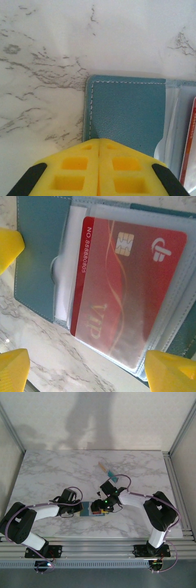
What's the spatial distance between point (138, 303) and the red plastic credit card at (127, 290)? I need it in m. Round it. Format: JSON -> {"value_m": 0.01}
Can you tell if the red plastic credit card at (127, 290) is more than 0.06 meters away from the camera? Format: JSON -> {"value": true}
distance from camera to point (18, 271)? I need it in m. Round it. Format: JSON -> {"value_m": 0.15}
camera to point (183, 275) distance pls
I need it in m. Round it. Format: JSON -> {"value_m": 0.08}
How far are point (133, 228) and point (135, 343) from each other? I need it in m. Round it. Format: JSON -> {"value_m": 0.06}
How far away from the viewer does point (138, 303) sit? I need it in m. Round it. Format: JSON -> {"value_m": 0.09}
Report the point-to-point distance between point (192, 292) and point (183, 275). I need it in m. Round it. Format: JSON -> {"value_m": 0.01}
